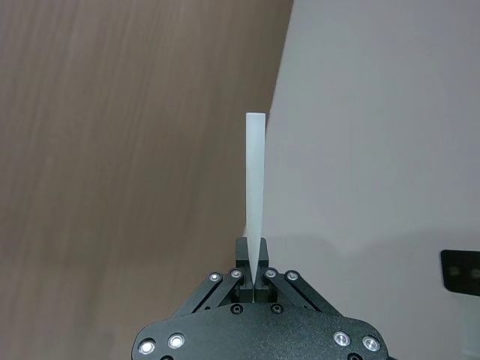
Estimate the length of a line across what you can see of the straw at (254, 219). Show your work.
Actual span: about 8.8 cm
Opposite edges: (254, 284), (256, 112)
Span in pixels = sqrt((256 - 254)^2 + (284 - 112)^2) = 172 px
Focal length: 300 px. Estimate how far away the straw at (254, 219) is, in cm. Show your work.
Distance = focal length * actual span / span in pixels = 300 * 8.8 / 172 = 15.3 cm
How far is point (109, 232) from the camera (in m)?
0.401
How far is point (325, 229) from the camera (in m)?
0.624
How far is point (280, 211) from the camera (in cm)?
68.5
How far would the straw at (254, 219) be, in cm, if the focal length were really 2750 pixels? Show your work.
Distance = focal length * actual span / span in pixels = 2750 * 8.8 / 172 = 140.7 cm
